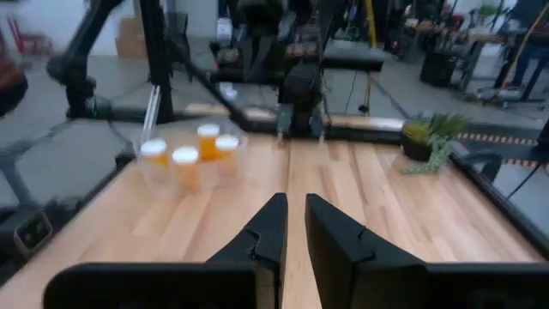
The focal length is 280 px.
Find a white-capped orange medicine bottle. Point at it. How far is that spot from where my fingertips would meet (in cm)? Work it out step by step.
Where the fingertips would meet: at (299, 203), depth ≈ 10.9 cm
White-capped orange medicine bottle: at (185, 154), depth ≈ 48.0 cm
Ahead = object depth − fingertip depth = 48.0 − 10.9 = 37.1 cm
Right of the fingertips ≈ -16.1 cm
Down from the fingertips ≈ -2.3 cm
Total distance = √(ahead² + right² + down²) = √(37.1² + (-16.1)² + (-2.3)²) = 40.5 cm
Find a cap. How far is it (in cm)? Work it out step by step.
Position in the image: (208, 130)
Edges: (197, 130), (220, 130)
Size in the image = 220 − 197 = 23 px
Physical size ≈ 4.5 cm
Distance = focal length × physical size ÷ size in the image = 280 × 4.5 ÷ 23 = 54.8 cm
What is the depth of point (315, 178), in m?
0.565
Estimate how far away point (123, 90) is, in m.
3.594
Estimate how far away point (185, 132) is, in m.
0.573
